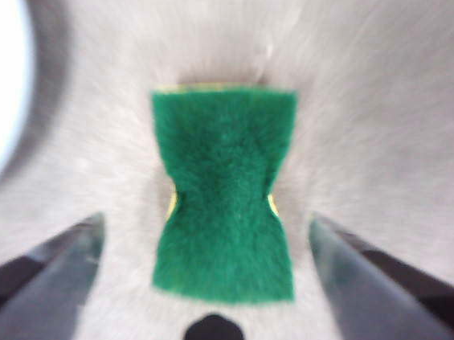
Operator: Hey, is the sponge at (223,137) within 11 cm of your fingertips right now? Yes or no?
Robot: yes
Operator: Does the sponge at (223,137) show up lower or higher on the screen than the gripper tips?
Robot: higher
